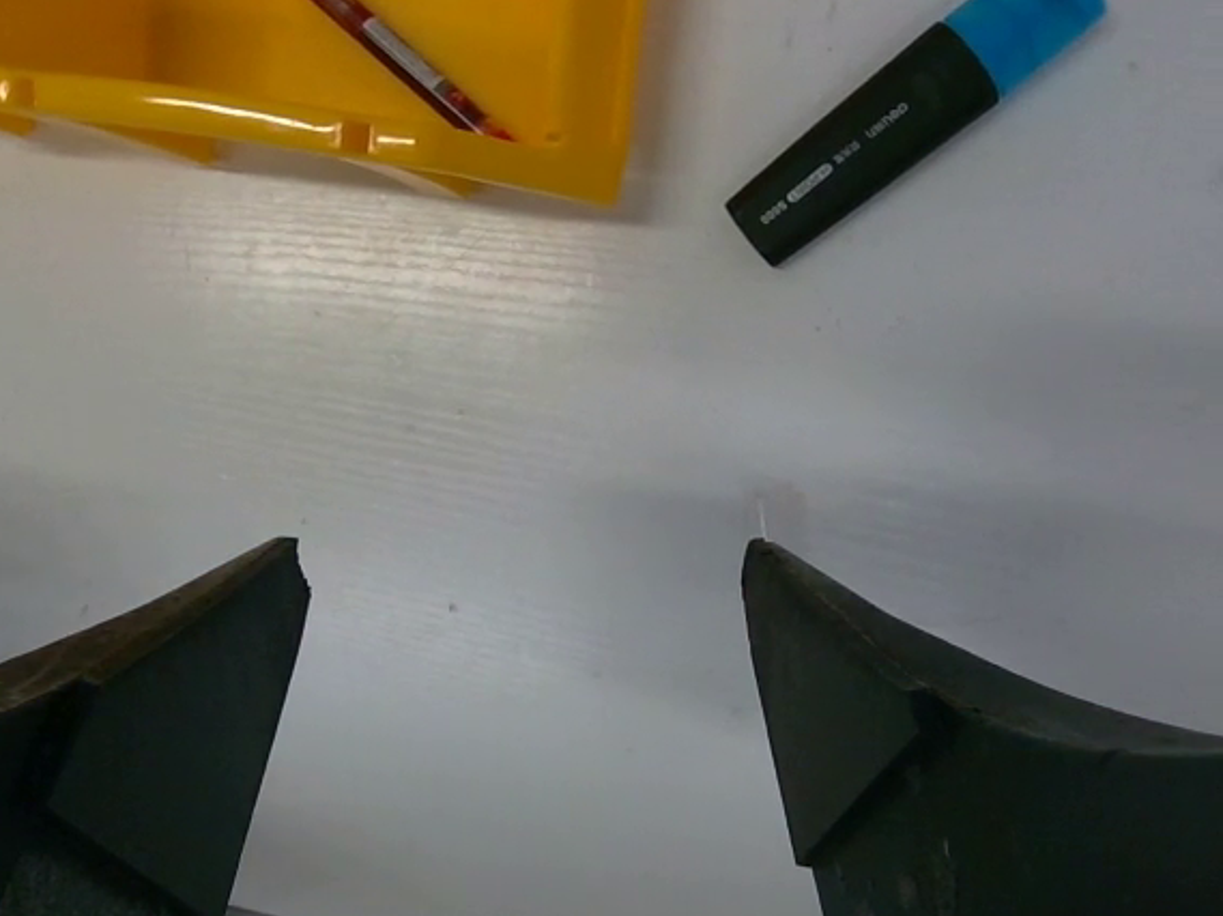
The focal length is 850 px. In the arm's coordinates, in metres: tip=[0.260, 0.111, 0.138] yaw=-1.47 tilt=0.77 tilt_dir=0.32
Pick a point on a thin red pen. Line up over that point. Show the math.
Thin red pen: at (385, 39)
Spot straight below the gripper: (620, 467)
Offset right in the image ≈ -0.071 m
Offset up in the image ≈ 0.131 m
Image right, in the arm's axes = (cos(yaw), sin(yaw)) = (cos(-1.47), sin(-1.47)) = (0.101, -0.995)
Image up, in the arm's axes = (-sin(yaw), cos(yaw)) = (0.995, 0.101)
Move = offset right × image right + offset up × image up = -0.071 × (0.101, -0.995) + 0.131 × (0.995, 0.101) = (0.123, 0.084) m
New position = tip + move = (0.260, 0.111) + (0.123, 0.084) = (0.383, 0.195) m
Length of the move = √(0.123² + 0.084²) = 0.149 m
Lined up before moving (within 0.02 m)? 0.149 ≥ 0.02, so no
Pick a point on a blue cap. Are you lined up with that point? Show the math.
Blue cap: at (1030, 16)
Spot straight below the gripper: (620, 467)
Offset right in the image ≈ 0.109 m
Offset up in the image ≈ 0.123 m
Image right, in the arm's axes = (cos(yaw), sin(yaw)) = (cos(-1.47), sin(-1.47)) = (0.101, -0.995)
Image up, in the arm's axes = (-sin(yaw), cos(yaw)) = (0.995, 0.101)
Move = offset right × image right + offset up × image up = 0.109 × (0.101, -0.995) + 0.123 × (0.995, 0.101) = (0.133, -0.096) m
New position = tip + move = (0.260, 0.111) + (0.133, -0.096) = (0.393, 0.015) m
Length of the move = √(0.133² + (-0.096)²) = 0.164 m
Lined up (within 0.02 m)? 0.164 ≥ 0.02, so no
